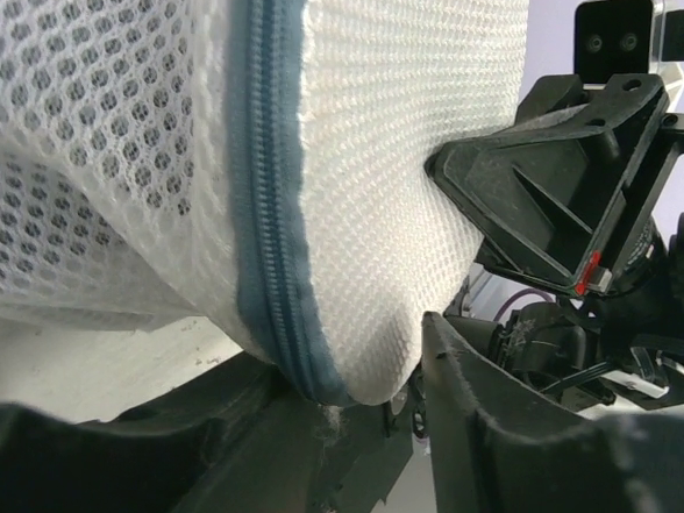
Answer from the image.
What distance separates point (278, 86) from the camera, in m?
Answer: approx. 0.080 metres
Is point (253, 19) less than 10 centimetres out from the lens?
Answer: yes
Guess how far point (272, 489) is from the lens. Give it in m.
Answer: approx. 0.087 metres
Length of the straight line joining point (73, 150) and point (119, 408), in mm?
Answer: approx. 135 millimetres
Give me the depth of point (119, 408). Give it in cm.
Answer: approx. 20.0 centimetres
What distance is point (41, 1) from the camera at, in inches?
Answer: approx. 3.7 inches
